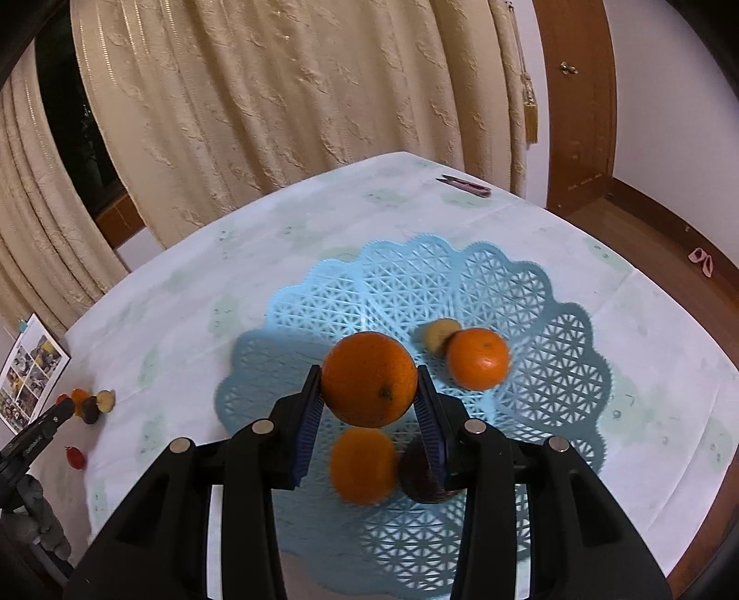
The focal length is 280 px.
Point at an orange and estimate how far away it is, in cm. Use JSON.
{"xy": [368, 374], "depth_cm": 10.0}
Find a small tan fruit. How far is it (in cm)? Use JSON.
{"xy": [439, 330], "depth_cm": 17.8}
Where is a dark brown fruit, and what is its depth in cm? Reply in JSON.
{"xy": [419, 484], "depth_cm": 11.7}
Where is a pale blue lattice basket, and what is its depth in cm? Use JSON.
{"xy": [532, 399], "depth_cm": 13.9}
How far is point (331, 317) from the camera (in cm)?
20.9
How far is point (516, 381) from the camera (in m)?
0.15
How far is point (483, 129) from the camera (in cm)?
70.5
